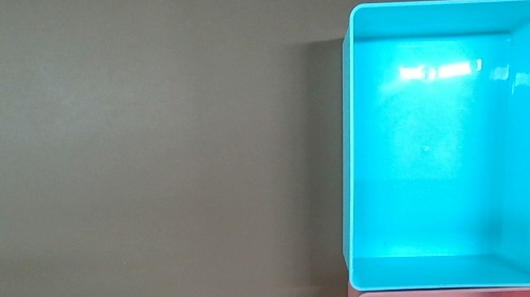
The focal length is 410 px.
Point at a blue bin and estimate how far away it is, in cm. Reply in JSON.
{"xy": [457, 85], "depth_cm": 53.9}
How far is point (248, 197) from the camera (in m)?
0.568
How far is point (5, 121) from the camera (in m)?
0.560
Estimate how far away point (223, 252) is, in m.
0.581
